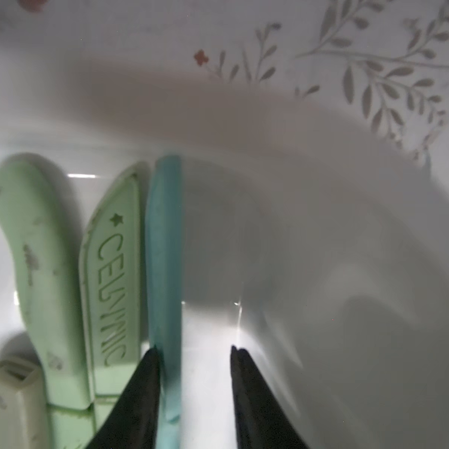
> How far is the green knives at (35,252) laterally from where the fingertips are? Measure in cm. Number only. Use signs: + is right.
-5.0
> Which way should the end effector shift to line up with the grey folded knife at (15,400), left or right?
left
